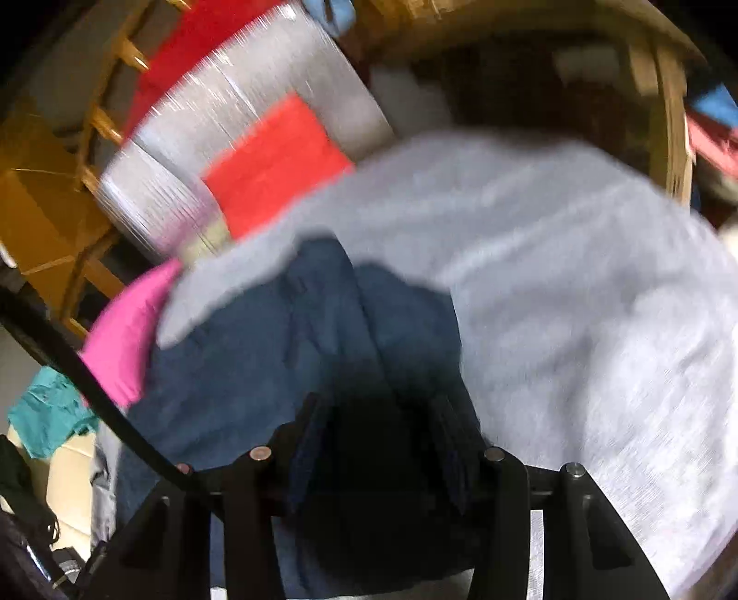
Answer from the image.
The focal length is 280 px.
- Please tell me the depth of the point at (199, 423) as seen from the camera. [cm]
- That's 19.6 cm.
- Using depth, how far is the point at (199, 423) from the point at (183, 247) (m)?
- Straight line: 0.997 m.
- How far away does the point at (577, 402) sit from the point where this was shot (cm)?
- It's about 12.5 cm away.
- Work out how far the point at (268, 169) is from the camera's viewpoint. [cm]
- I'd say 68.0 cm.
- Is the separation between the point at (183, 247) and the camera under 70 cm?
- no
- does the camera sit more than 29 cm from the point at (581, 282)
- no
